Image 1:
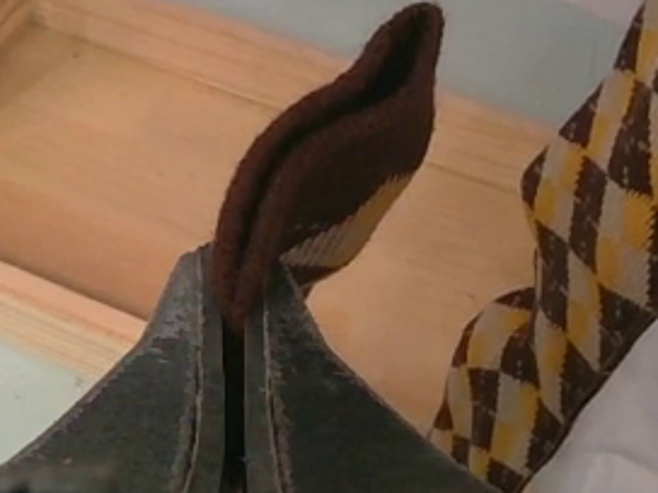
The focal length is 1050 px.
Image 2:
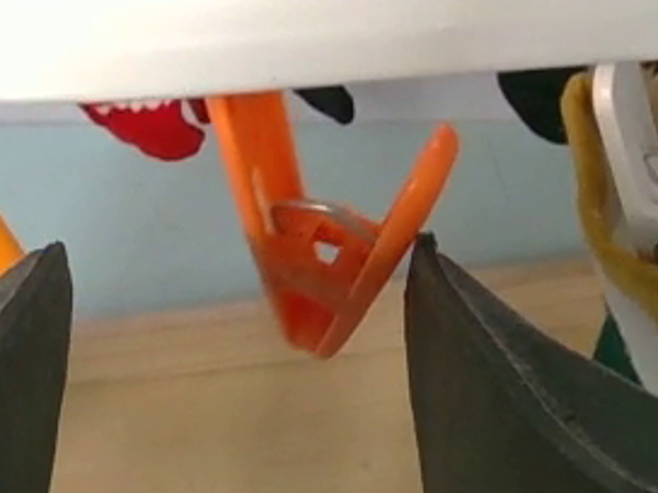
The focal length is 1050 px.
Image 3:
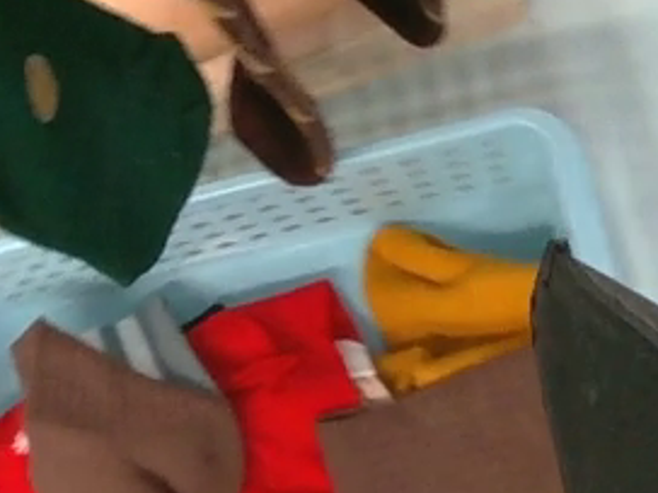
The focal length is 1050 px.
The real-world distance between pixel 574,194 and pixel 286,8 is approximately 7 in.
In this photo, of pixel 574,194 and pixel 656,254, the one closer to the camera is pixel 574,194.
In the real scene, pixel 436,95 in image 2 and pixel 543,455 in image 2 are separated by 28 in, point to point.
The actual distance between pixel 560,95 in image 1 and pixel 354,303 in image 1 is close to 9 in.
